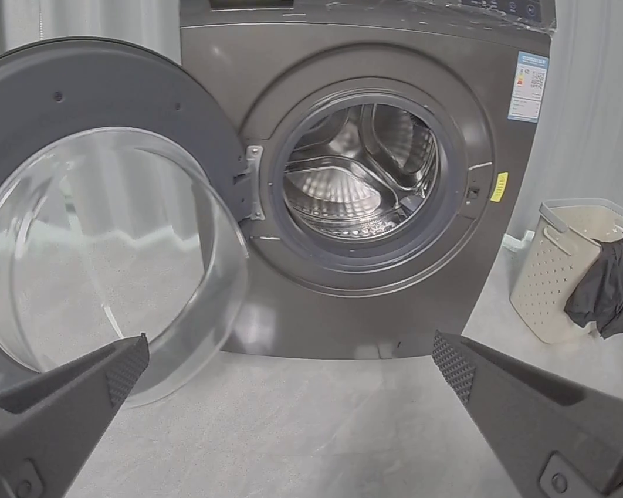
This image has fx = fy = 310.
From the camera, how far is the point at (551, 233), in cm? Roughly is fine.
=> 73 centimetres
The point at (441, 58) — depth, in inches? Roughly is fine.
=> 15 inches
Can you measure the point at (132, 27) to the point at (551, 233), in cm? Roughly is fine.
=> 142 centimetres
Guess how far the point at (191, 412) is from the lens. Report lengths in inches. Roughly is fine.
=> 25 inches
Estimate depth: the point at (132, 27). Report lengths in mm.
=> 724 millimetres
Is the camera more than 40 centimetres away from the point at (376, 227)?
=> Yes
